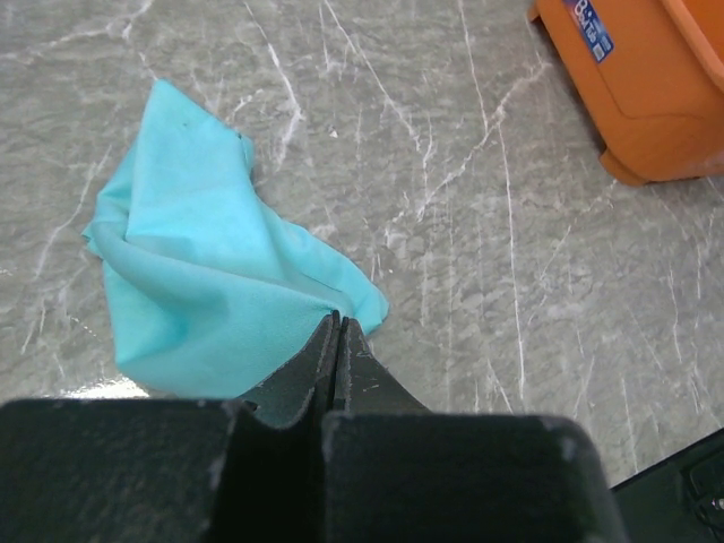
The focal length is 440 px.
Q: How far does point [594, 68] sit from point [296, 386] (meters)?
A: 0.626 metres
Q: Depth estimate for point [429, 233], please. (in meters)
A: 0.455 metres
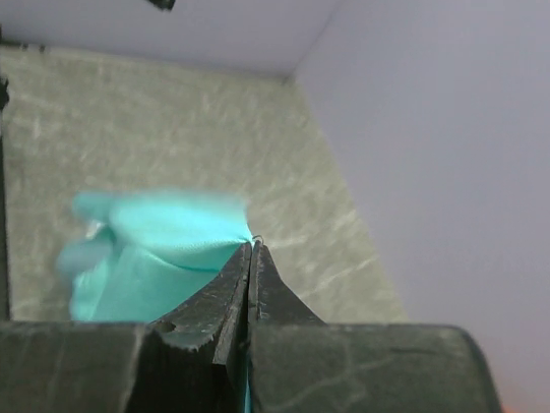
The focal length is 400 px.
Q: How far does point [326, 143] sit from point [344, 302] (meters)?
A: 0.429 metres
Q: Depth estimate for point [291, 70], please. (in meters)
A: 1.139 metres
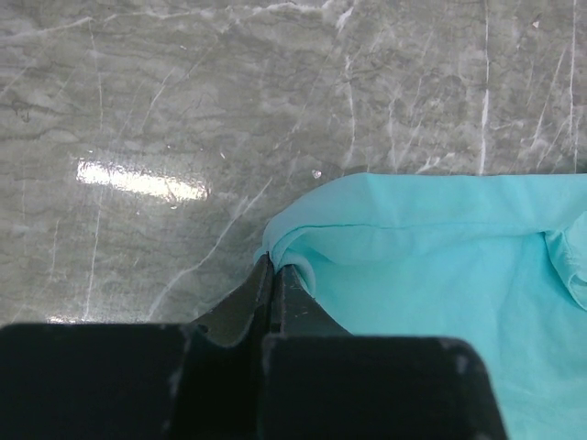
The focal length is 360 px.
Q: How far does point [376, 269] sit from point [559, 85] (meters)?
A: 0.249 metres
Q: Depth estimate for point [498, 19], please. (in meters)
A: 0.306 metres
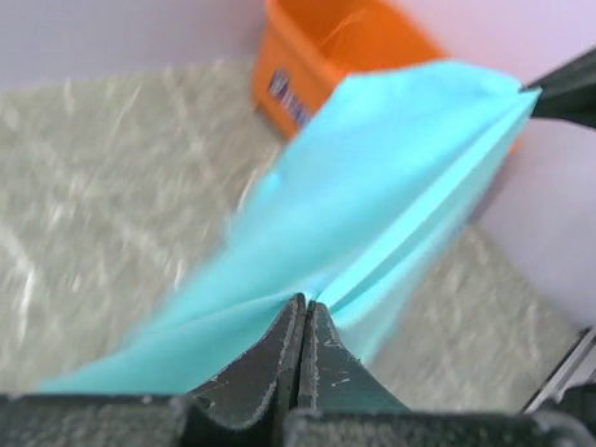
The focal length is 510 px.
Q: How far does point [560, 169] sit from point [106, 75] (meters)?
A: 0.682 metres
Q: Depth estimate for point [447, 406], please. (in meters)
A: 0.605 metres
